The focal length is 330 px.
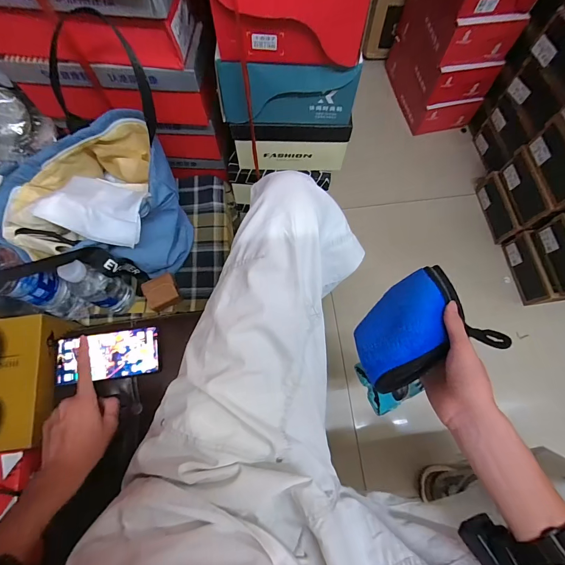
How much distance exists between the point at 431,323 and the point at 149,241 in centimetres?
45.4

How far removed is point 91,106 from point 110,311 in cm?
35.4

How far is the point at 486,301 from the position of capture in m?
1.10

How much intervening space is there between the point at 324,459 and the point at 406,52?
4.279 feet

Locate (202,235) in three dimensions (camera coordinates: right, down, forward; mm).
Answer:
(-162, -96, 675)

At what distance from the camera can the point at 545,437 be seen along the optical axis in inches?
45.33

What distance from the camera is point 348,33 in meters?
0.41

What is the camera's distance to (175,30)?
0.45 metres

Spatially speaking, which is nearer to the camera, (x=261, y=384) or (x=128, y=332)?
(x=261, y=384)

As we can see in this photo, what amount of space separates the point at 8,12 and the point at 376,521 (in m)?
0.79

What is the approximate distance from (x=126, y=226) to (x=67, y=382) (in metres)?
0.27

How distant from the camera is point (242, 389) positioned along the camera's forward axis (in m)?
0.39

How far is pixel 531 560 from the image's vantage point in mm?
302

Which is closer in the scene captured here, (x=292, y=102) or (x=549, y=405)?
(x=292, y=102)

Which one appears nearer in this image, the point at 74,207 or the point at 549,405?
the point at 74,207

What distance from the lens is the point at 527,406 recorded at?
1.19 meters

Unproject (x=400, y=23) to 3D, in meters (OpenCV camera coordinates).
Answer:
(0.412, -0.907, 1.166)

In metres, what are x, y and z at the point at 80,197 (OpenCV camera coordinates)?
(-0.292, -0.123, 0.480)

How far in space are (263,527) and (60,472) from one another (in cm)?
25.3

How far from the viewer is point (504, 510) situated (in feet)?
1.05

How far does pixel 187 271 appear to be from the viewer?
64.3 centimetres

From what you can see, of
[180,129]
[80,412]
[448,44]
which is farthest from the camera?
[448,44]

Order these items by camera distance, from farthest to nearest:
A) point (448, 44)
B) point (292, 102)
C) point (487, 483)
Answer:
point (448, 44) → point (292, 102) → point (487, 483)
